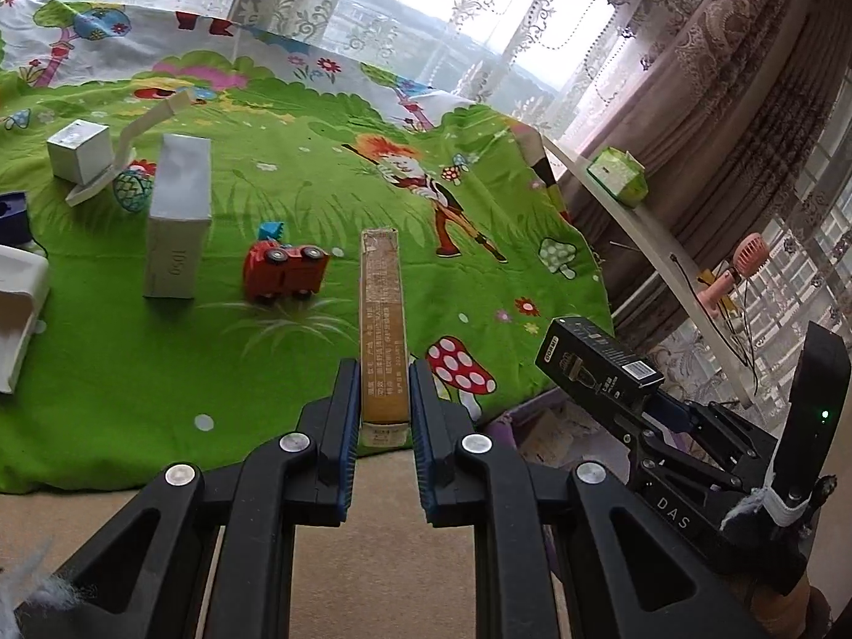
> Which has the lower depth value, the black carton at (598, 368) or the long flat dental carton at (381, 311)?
the long flat dental carton
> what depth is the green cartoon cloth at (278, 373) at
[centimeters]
21.1 centimeters
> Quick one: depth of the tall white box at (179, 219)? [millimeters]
171 millimeters
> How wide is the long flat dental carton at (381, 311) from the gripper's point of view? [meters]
0.014 meters
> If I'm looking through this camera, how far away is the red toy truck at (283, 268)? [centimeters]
23.5 centimeters
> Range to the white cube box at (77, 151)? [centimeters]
20.0 centimeters
